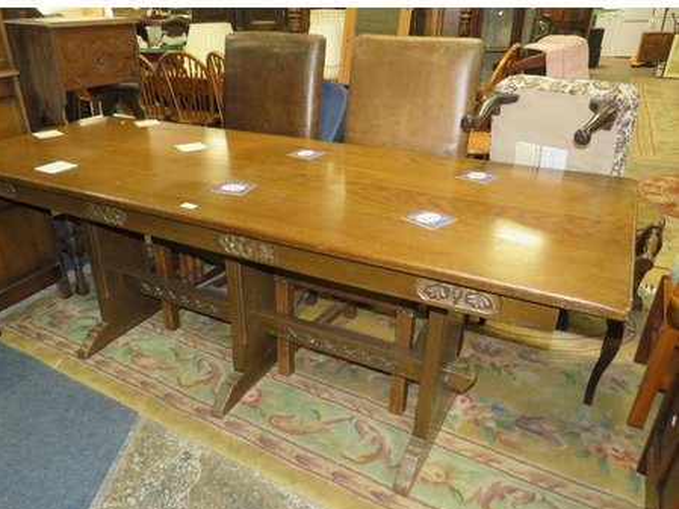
Query: Length of the brown leather chair at (398,120) (longest side)?
Result: 1.08 m
